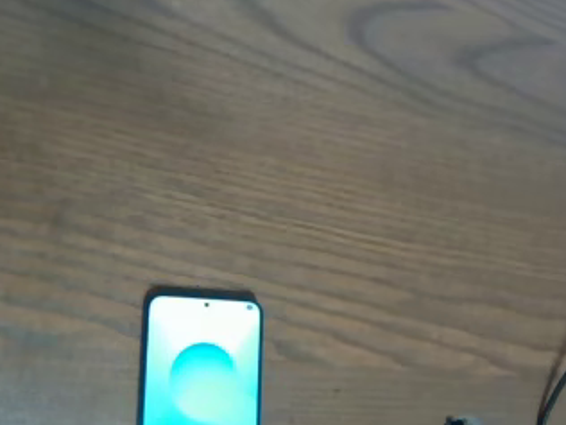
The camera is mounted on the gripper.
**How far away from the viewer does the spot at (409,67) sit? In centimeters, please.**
47.3

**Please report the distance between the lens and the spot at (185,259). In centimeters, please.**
35.3

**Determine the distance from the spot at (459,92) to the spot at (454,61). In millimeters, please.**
25

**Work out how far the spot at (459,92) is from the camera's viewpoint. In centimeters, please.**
49.3

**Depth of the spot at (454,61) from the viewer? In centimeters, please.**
49.7

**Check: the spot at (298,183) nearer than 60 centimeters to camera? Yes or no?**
yes

